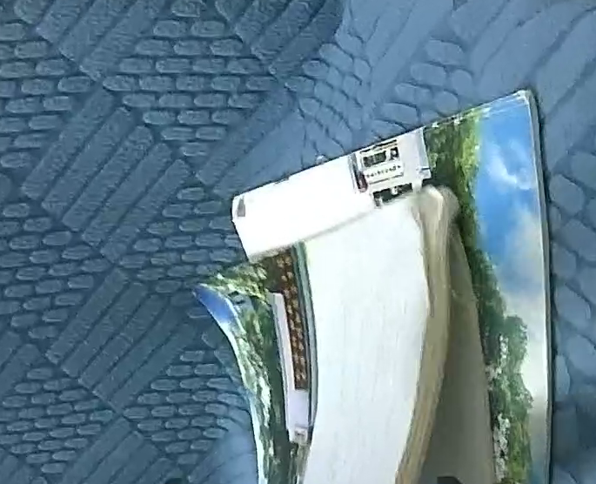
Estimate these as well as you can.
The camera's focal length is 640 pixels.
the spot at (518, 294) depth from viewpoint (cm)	16.2
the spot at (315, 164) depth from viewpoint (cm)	26.4
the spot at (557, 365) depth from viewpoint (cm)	15.1
